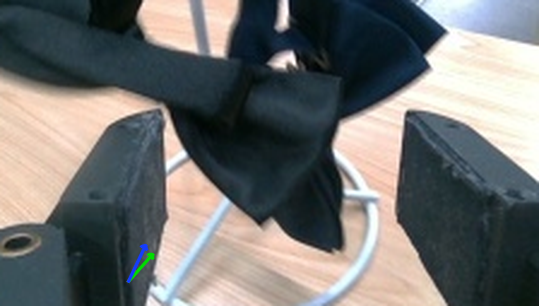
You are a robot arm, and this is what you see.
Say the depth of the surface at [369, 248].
26.8 centimeters
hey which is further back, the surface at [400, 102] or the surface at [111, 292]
the surface at [400, 102]
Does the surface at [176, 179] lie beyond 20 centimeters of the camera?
yes
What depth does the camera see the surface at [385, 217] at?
28.8 centimeters
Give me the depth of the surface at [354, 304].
25.1 centimeters
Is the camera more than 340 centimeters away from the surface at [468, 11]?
no
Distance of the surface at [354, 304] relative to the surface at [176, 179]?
13.1 centimeters
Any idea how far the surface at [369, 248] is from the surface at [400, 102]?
13.0 centimeters
